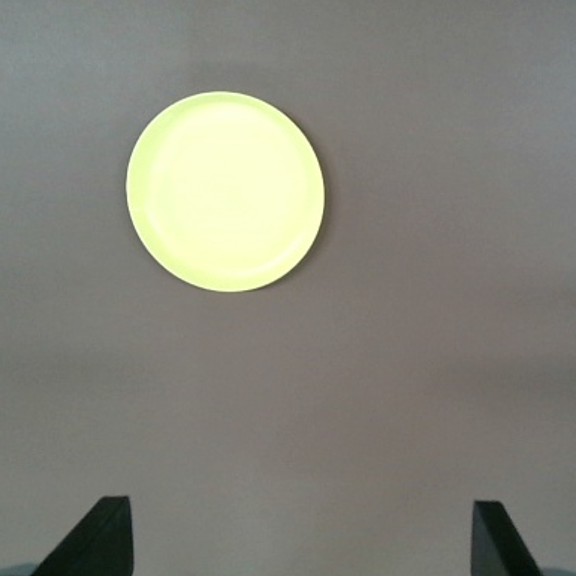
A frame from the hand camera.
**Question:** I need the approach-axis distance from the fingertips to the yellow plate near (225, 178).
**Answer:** 40.9 cm from the fingertips.

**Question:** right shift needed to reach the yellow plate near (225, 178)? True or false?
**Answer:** false

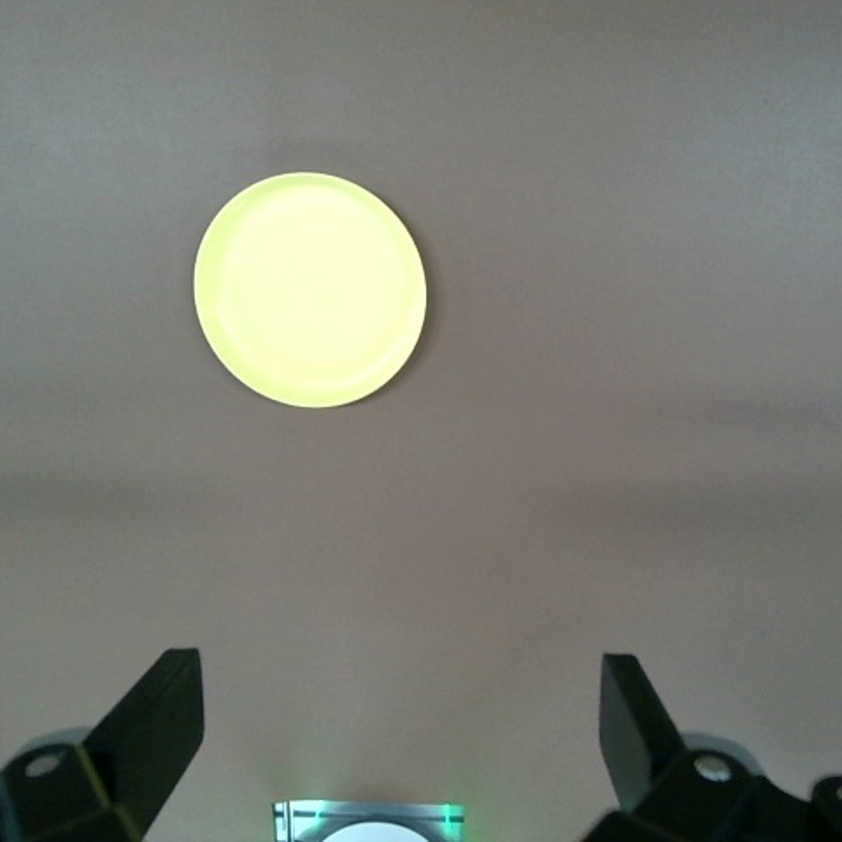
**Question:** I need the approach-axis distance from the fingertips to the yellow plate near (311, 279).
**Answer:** 40.8 cm from the fingertips.

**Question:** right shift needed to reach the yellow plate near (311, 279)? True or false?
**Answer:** false

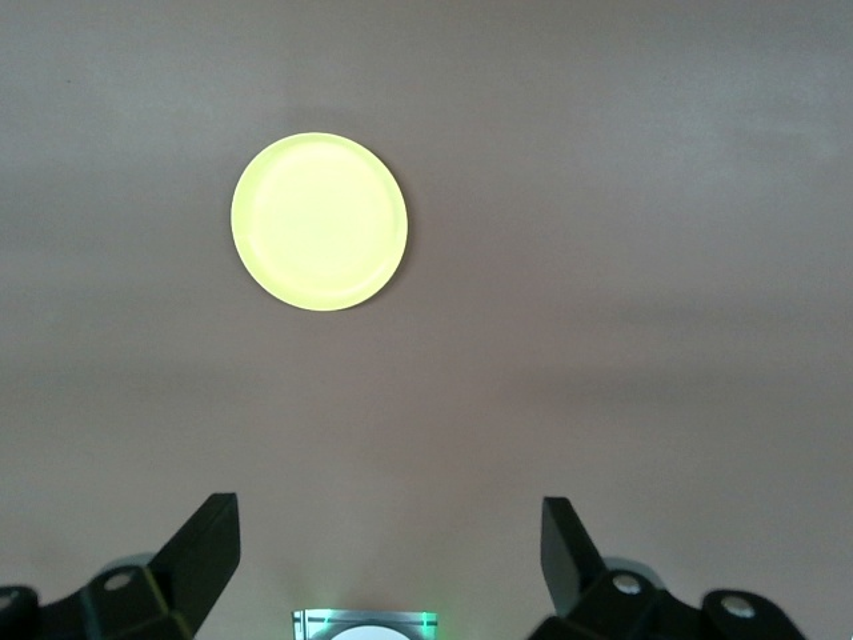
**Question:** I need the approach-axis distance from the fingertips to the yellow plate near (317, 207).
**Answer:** 40.8 cm from the fingertips.

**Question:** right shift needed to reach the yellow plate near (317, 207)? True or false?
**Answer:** false

